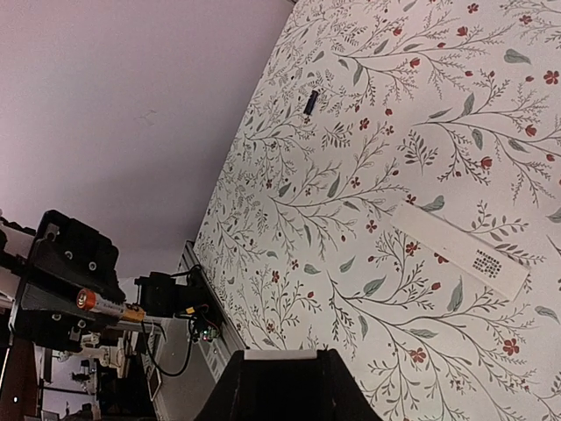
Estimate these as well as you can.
Q1. How far off is the surface at (136, 296) from whoever took this picture?
A1. 51.3 centimetres

Q2. How far off is the surface at (368, 207) from whoever took this picture?
A2. 33.0 centimetres

Q3. What is the depth value of the surface at (157, 115)?
A3. 63.5 centimetres

Q4. Let me know the depth of the surface at (401, 22).
A4. 34.3 centimetres

Q5. the camera and the surface at (438, 338) less than 40 centimetres apart?
A5. Yes

Q6. Work out how much farther the surface at (359, 59) lies from the camera than the surface at (417, 11) does.
A6. 7.8 centimetres

